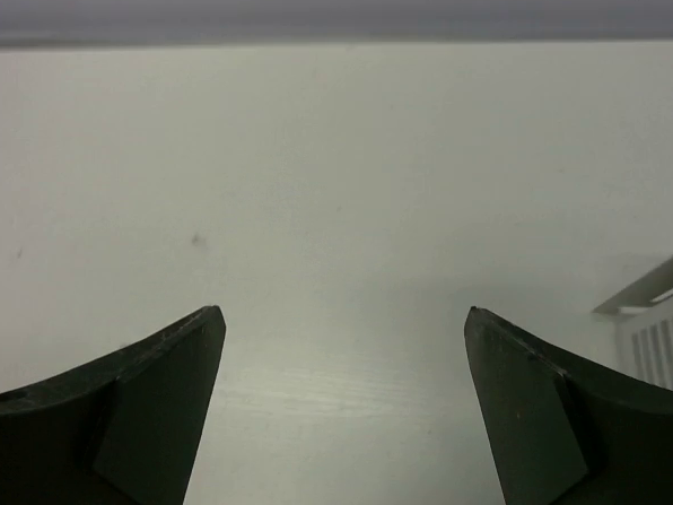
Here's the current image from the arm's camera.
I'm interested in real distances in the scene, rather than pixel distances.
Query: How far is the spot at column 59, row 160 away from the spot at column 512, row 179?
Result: Approx. 19.0 inches.
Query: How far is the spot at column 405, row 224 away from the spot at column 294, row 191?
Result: Approx. 4.5 inches.
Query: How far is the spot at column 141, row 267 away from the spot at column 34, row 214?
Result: Approx. 5.9 inches.
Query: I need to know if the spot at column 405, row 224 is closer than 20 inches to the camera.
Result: Yes.
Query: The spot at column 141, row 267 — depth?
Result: Approx. 16.8 inches.
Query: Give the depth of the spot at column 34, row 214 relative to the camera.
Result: Approx. 18.5 inches.
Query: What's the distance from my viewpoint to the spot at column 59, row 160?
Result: Approx. 19.5 inches.
